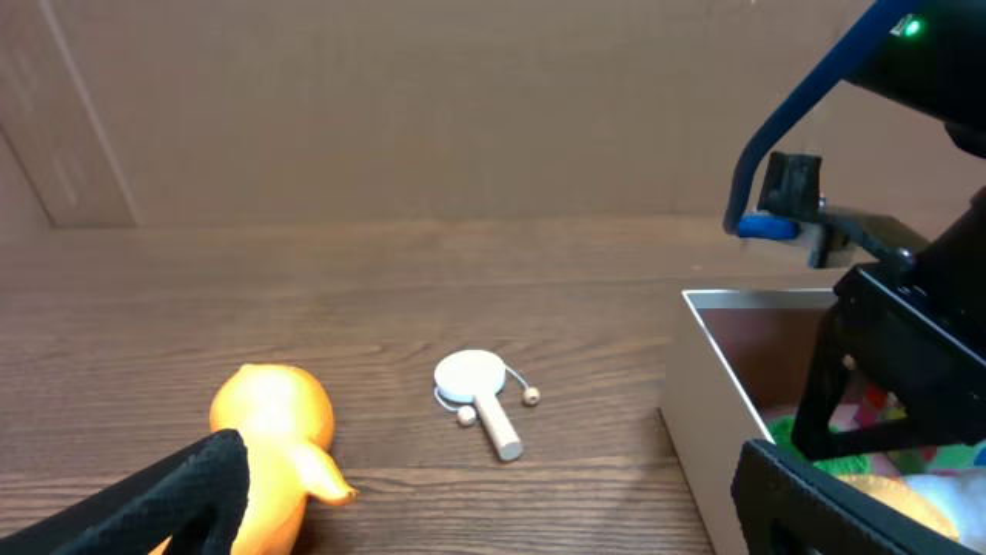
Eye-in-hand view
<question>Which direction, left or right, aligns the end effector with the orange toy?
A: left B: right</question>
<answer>A</answer>
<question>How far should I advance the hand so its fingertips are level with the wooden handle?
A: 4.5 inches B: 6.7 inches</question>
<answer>B</answer>
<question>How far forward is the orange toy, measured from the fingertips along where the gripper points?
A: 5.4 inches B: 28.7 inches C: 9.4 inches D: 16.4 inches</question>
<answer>A</answer>
